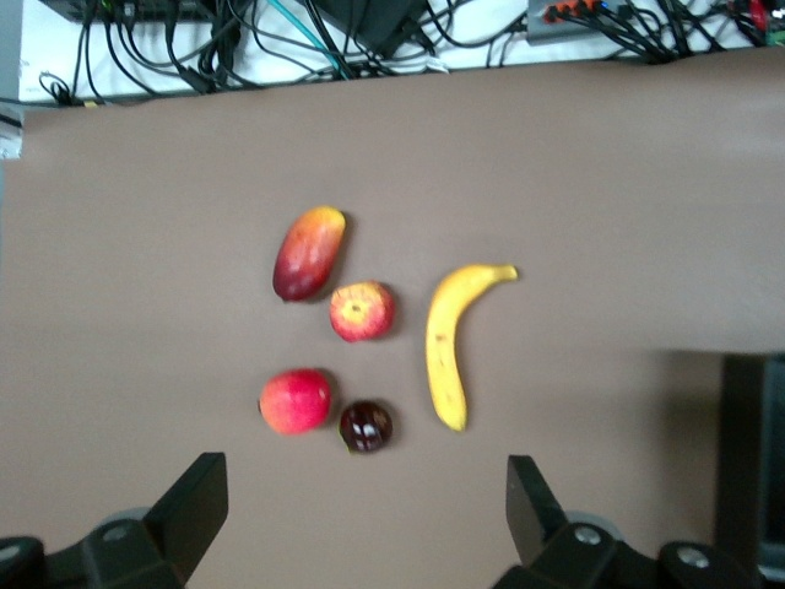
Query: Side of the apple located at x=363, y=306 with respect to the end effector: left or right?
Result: left
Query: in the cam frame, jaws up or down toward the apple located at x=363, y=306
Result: up
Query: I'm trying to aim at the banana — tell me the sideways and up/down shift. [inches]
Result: right 3.4, then up 1.9
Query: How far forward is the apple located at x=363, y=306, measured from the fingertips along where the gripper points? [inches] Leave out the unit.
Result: 13.7
